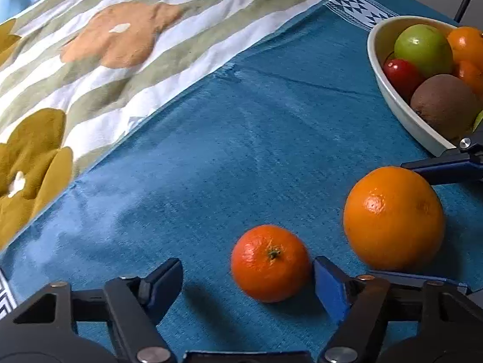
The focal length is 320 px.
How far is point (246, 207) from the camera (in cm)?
18.7
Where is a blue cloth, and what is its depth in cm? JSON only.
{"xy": [211, 152], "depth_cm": 20.6}
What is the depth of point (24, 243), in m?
0.175
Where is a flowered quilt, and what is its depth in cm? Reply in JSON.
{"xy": [53, 59], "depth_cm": 56.5}
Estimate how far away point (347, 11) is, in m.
0.303
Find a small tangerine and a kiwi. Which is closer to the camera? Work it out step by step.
Small tangerine: pixel (271, 263), depth ≈ 14.3 cm
Kiwi: pixel (444, 105), depth ≈ 18.4 cm
Depths: 14.3 < 18.4
Closer to the camera: small tangerine
